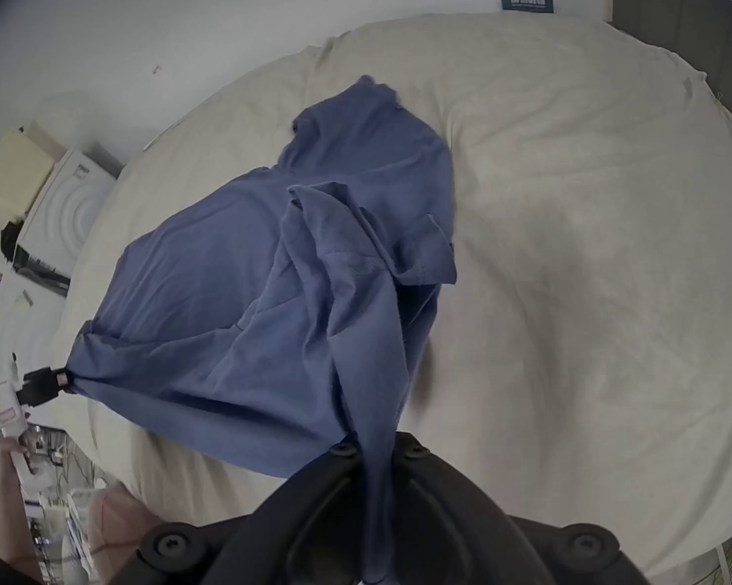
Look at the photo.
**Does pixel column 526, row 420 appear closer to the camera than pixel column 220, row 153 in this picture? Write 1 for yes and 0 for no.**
1

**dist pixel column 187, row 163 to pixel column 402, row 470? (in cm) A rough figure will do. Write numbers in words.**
seventy centimetres

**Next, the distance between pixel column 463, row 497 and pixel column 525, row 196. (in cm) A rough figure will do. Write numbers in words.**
twenty-four centimetres

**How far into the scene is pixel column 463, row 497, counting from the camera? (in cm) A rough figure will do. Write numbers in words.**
six centimetres

